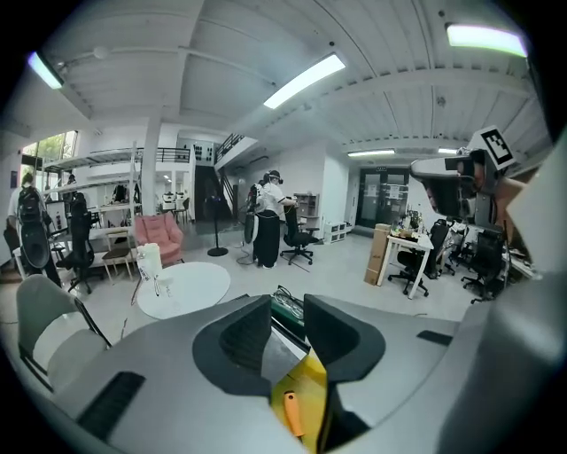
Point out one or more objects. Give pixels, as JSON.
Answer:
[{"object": "screwdriver", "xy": [292, 412]}]

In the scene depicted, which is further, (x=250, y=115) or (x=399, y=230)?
(x=250, y=115)

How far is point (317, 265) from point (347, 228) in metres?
3.07

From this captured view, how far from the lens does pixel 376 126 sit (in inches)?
83.54

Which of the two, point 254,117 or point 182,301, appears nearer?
point 182,301

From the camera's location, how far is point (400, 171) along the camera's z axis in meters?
3.68

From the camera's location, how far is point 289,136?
3.24 meters

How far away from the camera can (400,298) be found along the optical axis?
135.4 cm

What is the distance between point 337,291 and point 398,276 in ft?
3.67

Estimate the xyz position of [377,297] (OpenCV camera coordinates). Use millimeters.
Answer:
(1221, 898, 1443)

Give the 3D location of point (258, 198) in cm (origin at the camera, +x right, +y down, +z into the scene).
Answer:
(-39.1, -45.7, 190.9)

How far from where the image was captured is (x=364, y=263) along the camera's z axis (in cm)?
241.3

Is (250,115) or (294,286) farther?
(250,115)

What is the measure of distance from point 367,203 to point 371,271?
4058 mm

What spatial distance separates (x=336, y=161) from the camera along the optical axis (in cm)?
356.7

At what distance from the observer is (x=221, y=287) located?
62.2 centimetres

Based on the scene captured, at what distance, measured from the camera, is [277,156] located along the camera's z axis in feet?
14.37

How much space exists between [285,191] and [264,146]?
1.69 meters
